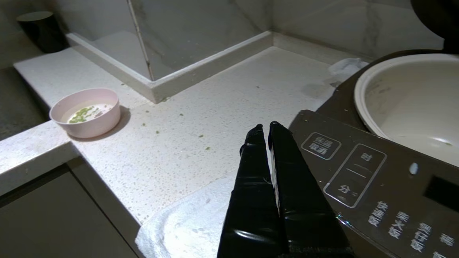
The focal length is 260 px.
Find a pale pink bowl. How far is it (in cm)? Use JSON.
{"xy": [85, 129], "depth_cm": 47.1}
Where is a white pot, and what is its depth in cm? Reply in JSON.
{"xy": [429, 95], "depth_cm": 35.3}
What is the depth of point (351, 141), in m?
0.174
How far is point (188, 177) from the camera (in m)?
0.418
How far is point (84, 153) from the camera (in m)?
0.467
